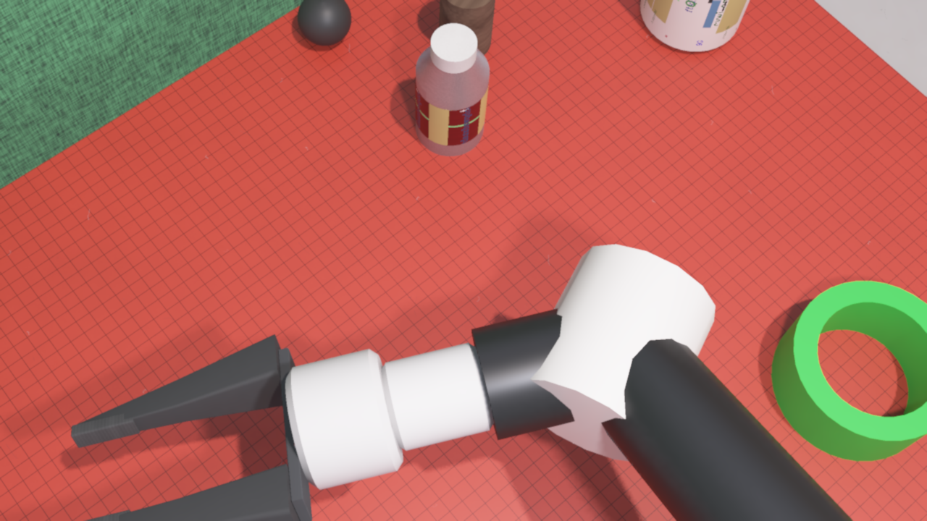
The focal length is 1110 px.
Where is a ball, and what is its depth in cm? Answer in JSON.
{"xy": [324, 21], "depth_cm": 79.9}
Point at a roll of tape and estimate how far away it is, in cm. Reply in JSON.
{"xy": [817, 399], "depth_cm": 67.7}
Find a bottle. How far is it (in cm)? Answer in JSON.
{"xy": [451, 92], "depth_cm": 72.7}
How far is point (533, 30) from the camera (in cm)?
84.5
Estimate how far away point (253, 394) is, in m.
0.592
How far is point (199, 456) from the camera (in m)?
0.696
